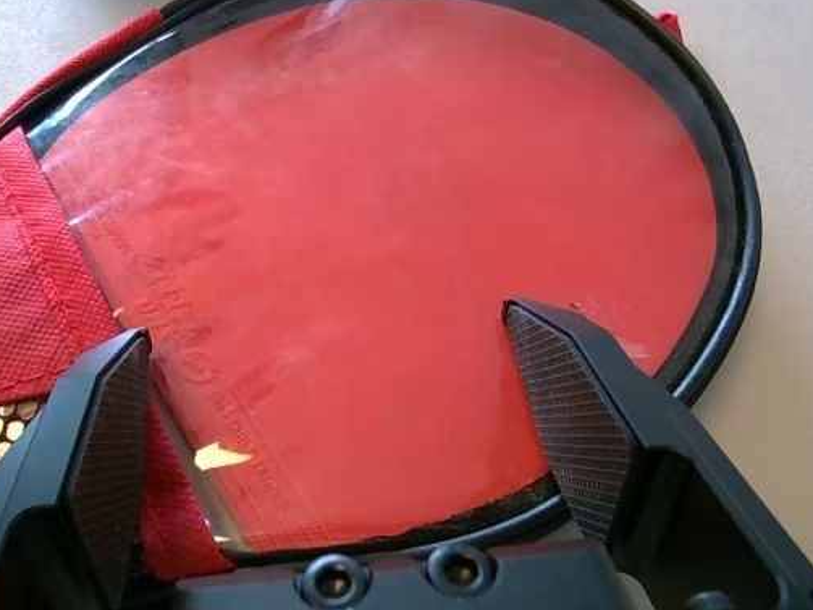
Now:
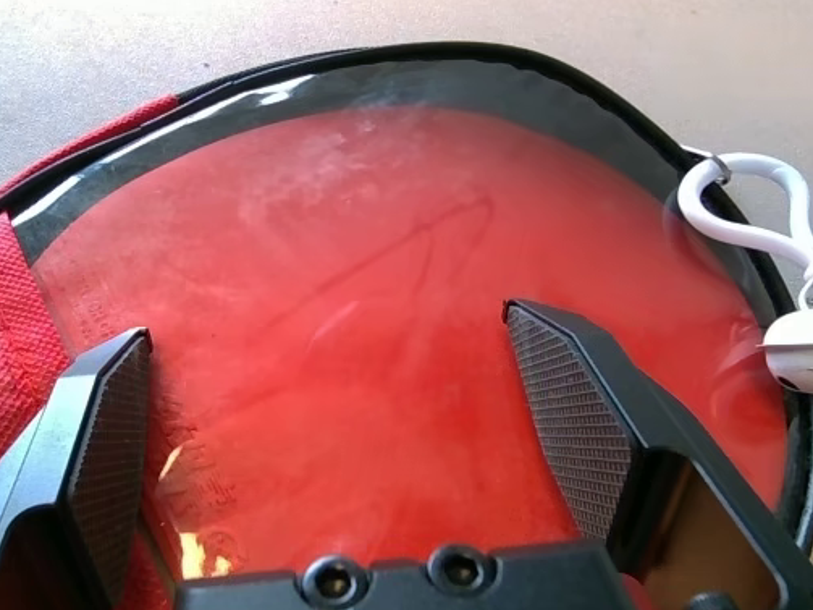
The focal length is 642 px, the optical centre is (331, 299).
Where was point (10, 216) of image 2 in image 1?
[24, 129]
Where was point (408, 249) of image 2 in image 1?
[353, 111]
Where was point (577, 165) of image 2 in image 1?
[514, 23]
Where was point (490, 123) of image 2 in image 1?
out of view
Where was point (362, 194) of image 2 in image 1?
[313, 72]
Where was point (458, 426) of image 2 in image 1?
[397, 246]
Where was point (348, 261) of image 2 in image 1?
[300, 126]
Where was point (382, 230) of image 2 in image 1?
[330, 99]
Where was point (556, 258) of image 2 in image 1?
[492, 103]
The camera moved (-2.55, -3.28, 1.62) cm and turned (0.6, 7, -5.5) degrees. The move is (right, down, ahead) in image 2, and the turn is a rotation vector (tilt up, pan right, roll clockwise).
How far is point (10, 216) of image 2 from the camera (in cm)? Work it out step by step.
In image 1: (24, 129)
Lens distortion: small
Corrected for the turn = (24, 129) rotated by (-0.6, -7, 5.5) degrees = (-58, 90)
Parallax in y = 90 - 216 = -126 px
Pixels from centre = 90 - 299 = -209 px
Depth = (focal length × move down - pixels from centre × move ahead) / parallax = (642 × (-3.28) - (-209) × 1.62) / (-126) = (-2105.76 - (-338.58)) / (-126) = -1767.18 / (-126) = 14.0 cm
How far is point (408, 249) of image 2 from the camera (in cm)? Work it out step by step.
In image 1: (353, 111)
Lens distortion: small
Corrected for the turn = (353, 111) rotated by (-0.6, -7, 5.5) degrees = (292, 117)
Parallax in y = 117 - 249 = -132 px
Pixels from centre = 117 - 299 = -182 px
Depth = (focal length × move down - pixels from centre × move ahead) / parallax = (642 × (-3.28) - (-182) × 1.62) / (-132) = (-2105.76 - (-294.84)) / (-132) = -1810.92 / (-132) = 13.7 cm
